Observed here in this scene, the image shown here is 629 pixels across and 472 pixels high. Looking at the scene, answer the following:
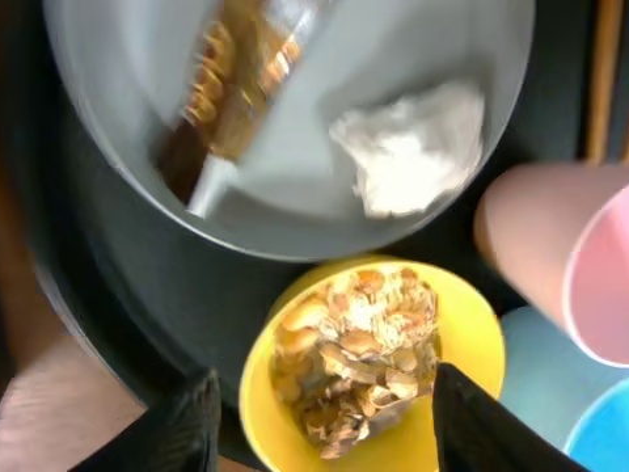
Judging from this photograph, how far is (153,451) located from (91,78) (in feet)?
0.505

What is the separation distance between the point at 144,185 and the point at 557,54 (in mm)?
205

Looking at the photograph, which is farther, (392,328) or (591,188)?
(392,328)

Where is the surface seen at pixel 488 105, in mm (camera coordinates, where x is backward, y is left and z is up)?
(-191, -79, 60)

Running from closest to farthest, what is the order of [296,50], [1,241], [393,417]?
[296,50] → [1,241] → [393,417]

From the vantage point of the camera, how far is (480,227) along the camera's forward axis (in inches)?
8.40

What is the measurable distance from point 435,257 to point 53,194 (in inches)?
7.21

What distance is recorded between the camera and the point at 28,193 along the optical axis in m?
0.177

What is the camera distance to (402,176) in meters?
0.179

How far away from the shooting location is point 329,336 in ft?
0.690

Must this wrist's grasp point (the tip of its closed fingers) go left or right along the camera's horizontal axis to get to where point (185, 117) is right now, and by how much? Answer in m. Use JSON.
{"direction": "left", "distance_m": 0.052}

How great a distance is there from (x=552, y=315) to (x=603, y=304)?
0.029m

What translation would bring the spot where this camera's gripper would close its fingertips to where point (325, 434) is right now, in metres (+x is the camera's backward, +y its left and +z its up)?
(-0.109, -0.003, -0.062)

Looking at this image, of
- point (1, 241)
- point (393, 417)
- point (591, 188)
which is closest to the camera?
point (591, 188)

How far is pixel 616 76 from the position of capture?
21.1cm

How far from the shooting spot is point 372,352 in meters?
0.211

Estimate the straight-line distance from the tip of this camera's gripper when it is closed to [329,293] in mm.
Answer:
109

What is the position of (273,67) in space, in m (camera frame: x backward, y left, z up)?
(-0.168, 0.016, 0.066)

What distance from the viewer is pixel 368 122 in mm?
181

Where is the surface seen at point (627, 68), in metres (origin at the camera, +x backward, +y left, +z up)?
(-0.211, -0.161, 0.086)

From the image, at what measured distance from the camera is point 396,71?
0.636 feet

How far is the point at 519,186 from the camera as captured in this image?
18.9 cm

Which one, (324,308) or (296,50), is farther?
(324,308)

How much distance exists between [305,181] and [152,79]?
0.079 metres

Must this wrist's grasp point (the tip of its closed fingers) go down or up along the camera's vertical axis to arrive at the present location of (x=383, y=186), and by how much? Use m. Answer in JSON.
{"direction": "up", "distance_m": 0.055}

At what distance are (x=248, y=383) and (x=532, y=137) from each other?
184mm
